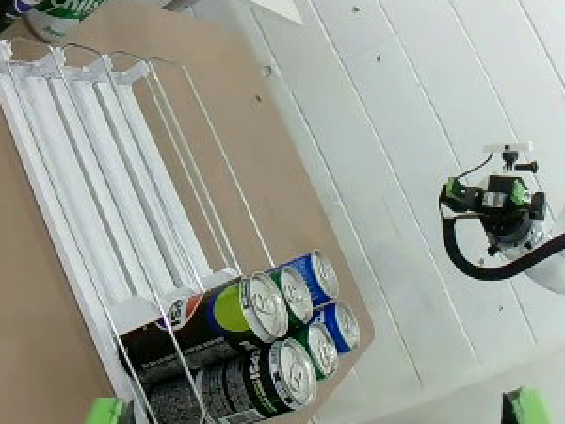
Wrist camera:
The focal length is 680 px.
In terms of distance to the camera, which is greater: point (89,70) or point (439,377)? point (439,377)
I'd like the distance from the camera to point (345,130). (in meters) 2.04
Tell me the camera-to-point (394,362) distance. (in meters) 2.06
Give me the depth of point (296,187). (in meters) 1.11
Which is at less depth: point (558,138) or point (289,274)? point (289,274)
